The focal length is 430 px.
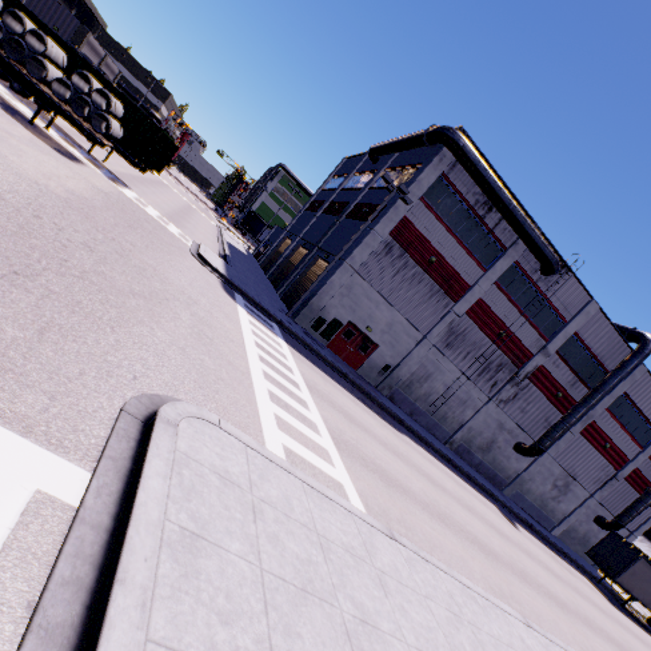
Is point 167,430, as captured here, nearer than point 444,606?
Yes

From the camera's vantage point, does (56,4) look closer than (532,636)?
No

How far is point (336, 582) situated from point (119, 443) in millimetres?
3284

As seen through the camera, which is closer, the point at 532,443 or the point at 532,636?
the point at 532,636

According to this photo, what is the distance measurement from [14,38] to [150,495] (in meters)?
20.8

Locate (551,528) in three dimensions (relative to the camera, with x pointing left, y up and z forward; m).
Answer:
(-20.68, -18.81, 39.42)

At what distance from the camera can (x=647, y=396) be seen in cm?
3709

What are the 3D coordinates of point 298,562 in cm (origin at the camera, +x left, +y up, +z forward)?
(34, -294, 503)

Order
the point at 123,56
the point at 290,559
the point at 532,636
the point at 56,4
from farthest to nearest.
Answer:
the point at 123,56, the point at 56,4, the point at 532,636, the point at 290,559

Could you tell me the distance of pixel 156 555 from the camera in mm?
3454

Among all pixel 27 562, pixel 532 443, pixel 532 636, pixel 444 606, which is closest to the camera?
pixel 27 562

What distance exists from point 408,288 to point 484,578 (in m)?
19.8

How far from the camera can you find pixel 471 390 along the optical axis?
107 ft

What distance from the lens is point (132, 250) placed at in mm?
13045

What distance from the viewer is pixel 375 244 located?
2746cm

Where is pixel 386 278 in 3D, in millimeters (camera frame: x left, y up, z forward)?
(-3828, 2962, 28488)

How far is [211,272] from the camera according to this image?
20703 mm

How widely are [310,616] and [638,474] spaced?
153ft

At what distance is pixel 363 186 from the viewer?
36736 millimetres

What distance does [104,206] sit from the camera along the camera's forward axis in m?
15.4

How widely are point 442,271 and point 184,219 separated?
1916 centimetres

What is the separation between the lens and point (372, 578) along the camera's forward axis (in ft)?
20.1

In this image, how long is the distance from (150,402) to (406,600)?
495 cm
